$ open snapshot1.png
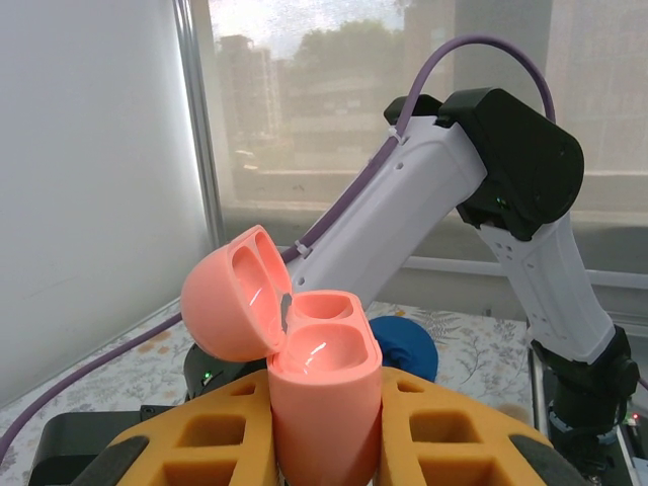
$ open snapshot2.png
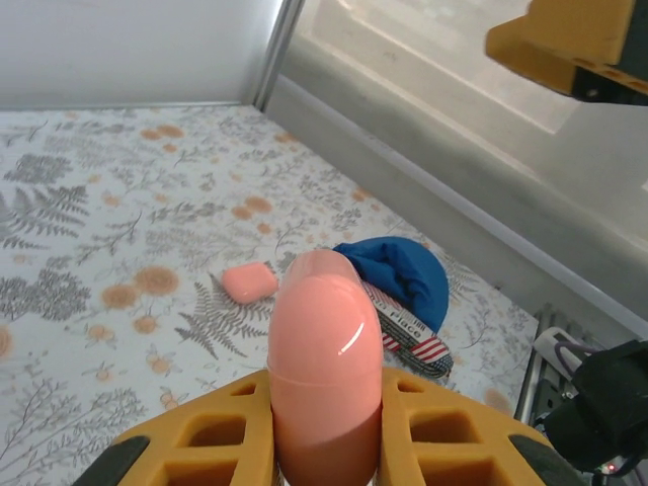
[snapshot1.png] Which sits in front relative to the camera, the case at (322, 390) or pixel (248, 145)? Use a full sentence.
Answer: Of the case at (322, 390) and pixel (248, 145), the shallower in depth is the case at (322, 390).
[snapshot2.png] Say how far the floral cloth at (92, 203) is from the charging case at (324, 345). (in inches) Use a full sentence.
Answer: From the floral cloth at (92, 203) to the charging case at (324, 345) it is 18.1 in.
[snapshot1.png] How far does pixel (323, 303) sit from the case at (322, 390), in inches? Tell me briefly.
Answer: Straight-line distance, the case at (322, 390) to pixel (323, 303): 1.4 in.
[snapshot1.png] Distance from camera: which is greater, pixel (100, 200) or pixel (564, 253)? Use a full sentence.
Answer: Between pixel (100, 200) and pixel (564, 253), the more distant from the lens is pixel (100, 200).
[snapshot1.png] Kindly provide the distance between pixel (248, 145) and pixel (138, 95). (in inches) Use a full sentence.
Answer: From pixel (248, 145) to pixel (138, 95) it is 10.3 in.
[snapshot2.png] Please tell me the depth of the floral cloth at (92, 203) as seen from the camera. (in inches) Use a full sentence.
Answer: The depth of the floral cloth at (92, 203) is 17.5 in.
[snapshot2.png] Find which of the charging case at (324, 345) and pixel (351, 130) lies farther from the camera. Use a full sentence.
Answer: Of the charging case at (324, 345) and pixel (351, 130), the more remote from the camera is pixel (351, 130).
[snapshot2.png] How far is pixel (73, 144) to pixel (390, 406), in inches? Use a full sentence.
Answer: Pixel (73, 144) and pixel (390, 406) are 22.4 in apart.
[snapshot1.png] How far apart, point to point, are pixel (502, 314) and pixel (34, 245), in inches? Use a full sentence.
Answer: Between pixel (502, 314) and pixel (34, 245), the distance is 35.6 in.
